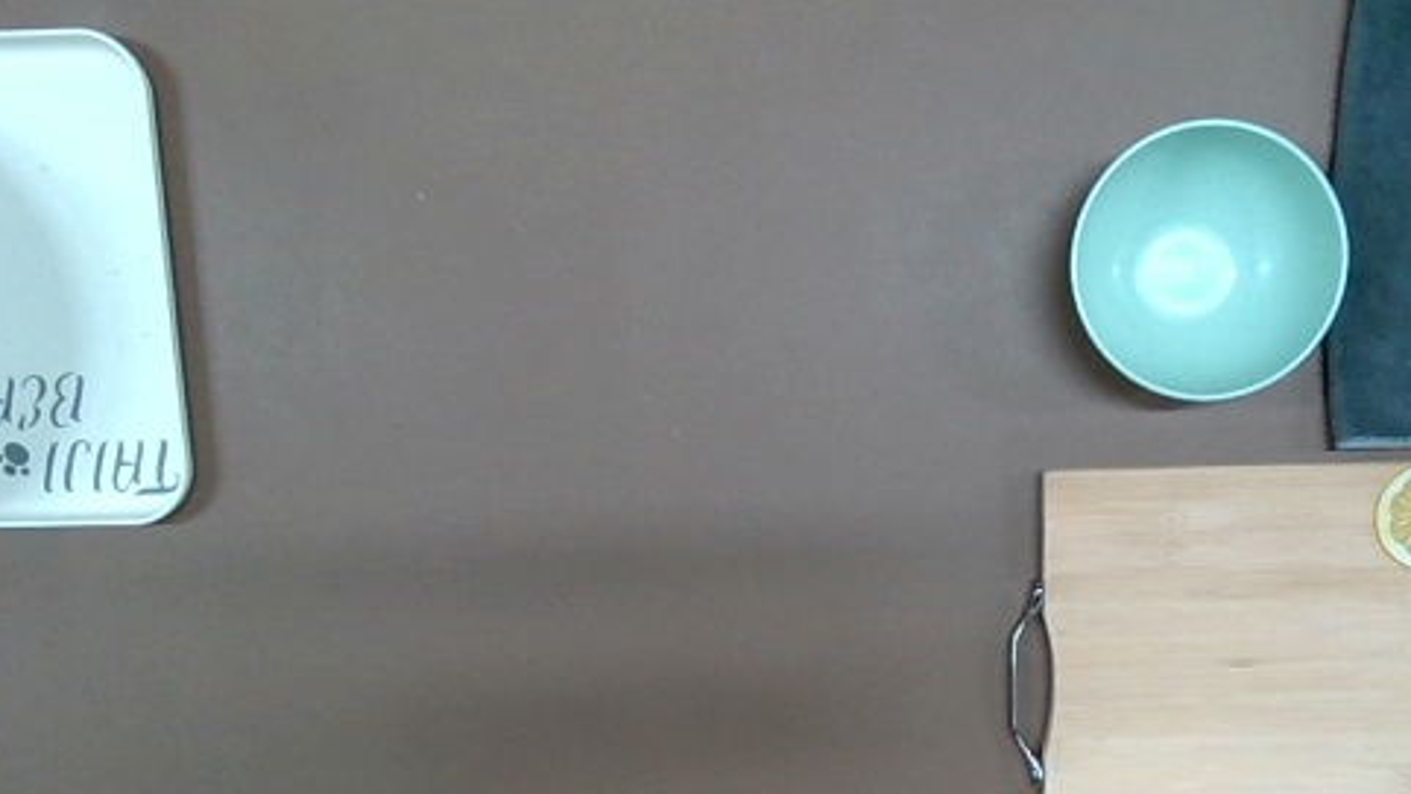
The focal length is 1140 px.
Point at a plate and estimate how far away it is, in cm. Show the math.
Position in the image: (51, 373)
Opposite edges: (55, 30), (55, 525)
Apparent span = 525 − 30 = 495 px
Real span ≈ 26.9 cm
Depth = focal length × real span / apparent span = 1140 × 26.9 / 495 = 62.0 cm
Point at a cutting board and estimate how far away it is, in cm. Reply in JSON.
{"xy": [1269, 689], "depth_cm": 61.9}
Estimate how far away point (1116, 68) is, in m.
0.58
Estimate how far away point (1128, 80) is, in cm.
58.4
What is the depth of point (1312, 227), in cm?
55.8
